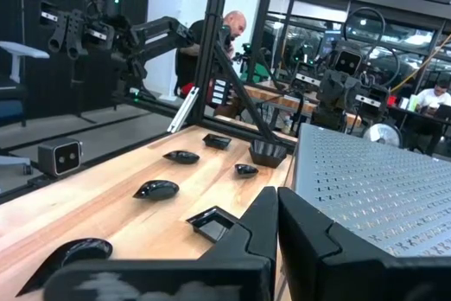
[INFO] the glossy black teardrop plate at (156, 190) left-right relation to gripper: left
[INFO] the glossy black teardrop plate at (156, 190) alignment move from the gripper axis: left 16cm, down 14cm
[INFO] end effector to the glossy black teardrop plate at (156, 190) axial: 28cm
